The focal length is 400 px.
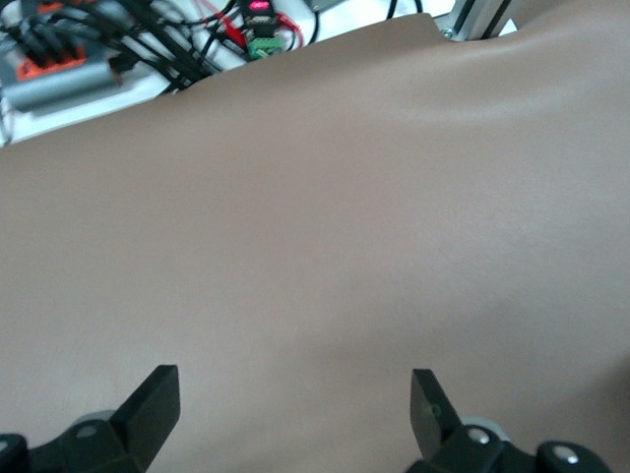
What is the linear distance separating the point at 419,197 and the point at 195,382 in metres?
0.242

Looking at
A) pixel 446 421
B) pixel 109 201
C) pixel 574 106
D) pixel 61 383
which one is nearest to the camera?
pixel 446 421

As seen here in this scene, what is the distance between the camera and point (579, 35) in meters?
0.391

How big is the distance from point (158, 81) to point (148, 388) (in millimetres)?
345

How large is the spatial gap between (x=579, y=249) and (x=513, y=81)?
0.170 metres

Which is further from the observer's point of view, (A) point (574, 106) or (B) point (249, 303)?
(A) point (574, 106)

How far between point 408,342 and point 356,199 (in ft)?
0.420

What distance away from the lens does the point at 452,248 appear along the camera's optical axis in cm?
33.7

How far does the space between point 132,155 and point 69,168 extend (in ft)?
0.183

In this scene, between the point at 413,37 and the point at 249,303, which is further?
the point at 413,37

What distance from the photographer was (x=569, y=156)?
14.15 inches

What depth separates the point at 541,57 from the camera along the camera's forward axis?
1.259ft

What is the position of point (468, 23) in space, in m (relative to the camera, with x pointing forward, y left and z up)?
(0.370, -0.146, 0.201)

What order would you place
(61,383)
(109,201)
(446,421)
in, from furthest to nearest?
(109,201)
(61,383)
(446,421)

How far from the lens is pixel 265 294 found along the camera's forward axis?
32.5 centimetres

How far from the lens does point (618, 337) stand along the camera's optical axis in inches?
12.65

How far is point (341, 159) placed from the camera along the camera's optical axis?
1.165ft

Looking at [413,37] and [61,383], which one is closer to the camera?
[61,383]

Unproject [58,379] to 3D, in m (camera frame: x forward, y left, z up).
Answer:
(0.307, 0.201, -0.112)

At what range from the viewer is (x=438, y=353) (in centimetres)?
31.6

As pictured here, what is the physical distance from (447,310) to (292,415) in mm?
151

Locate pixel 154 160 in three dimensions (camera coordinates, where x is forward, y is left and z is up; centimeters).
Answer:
(35.2, 14.3, 6.8)

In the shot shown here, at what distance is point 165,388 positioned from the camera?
13.7cm
